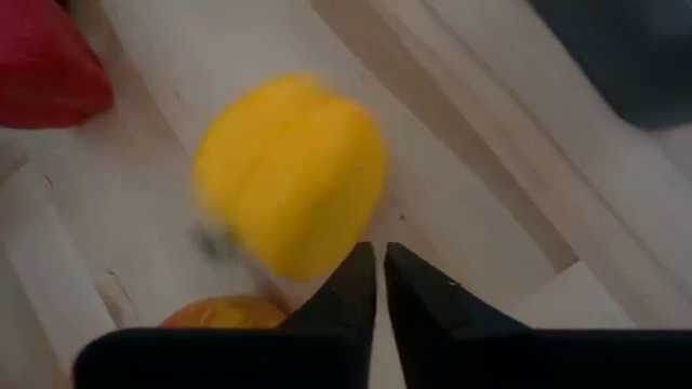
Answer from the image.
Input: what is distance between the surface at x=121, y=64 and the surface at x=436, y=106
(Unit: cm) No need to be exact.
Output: 20
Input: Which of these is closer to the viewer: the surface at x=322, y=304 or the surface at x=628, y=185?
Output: surface at x=322, y=304
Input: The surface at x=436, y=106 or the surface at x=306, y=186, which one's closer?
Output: surface at x=306, y=186
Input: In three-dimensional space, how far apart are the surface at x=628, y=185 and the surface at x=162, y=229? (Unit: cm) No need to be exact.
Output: 25
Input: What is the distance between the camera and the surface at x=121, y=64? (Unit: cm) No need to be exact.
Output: 22
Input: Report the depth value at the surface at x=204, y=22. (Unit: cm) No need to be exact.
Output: 22
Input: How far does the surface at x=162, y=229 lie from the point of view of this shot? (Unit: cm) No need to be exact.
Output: 21
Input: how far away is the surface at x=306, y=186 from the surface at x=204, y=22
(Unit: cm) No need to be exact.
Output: 16
